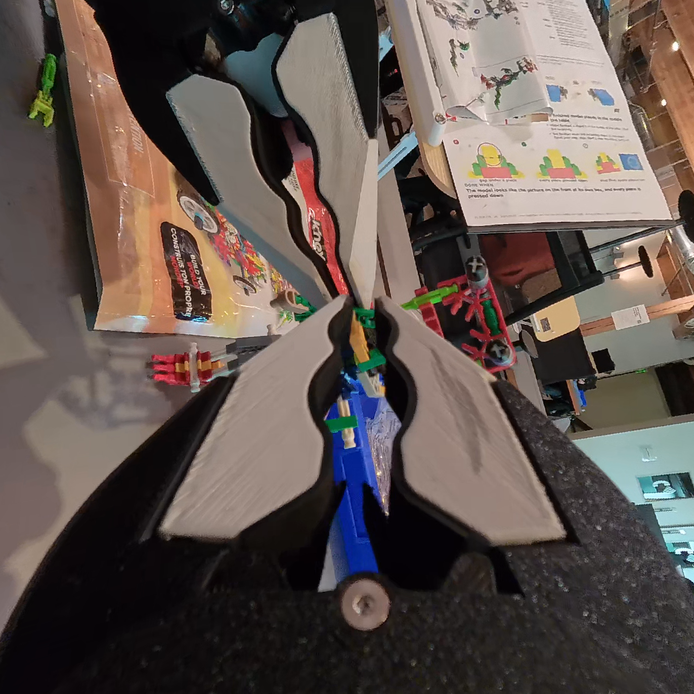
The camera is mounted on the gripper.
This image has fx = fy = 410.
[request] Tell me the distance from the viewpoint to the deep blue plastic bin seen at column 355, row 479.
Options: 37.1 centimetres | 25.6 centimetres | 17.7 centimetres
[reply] 37.1 centimetres
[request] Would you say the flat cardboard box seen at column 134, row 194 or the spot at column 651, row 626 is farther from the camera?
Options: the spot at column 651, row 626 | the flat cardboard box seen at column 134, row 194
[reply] the flat cardboard box seen at column 134, row 194
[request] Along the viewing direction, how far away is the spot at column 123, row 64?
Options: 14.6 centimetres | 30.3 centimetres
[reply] 14.6 centimetres
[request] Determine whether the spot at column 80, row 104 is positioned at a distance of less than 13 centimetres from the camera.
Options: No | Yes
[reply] No
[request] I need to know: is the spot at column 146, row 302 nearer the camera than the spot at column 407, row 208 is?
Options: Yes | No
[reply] Yes
